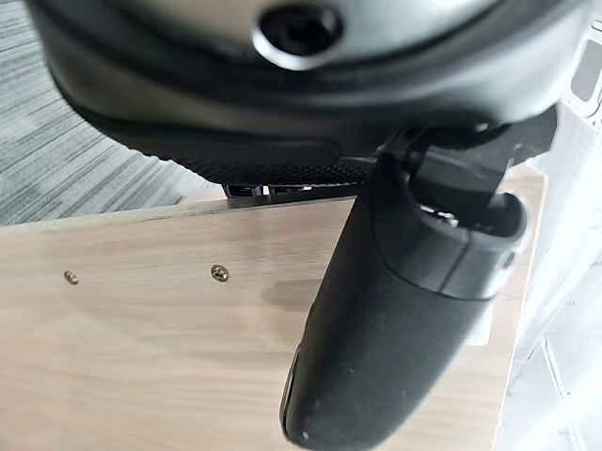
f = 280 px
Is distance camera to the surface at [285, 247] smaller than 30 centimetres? Yes
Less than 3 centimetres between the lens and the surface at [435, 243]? No
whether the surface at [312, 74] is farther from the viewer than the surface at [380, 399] No
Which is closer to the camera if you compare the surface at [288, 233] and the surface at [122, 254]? surface at [288, 233]
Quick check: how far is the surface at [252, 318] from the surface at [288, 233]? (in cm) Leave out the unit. 6.0
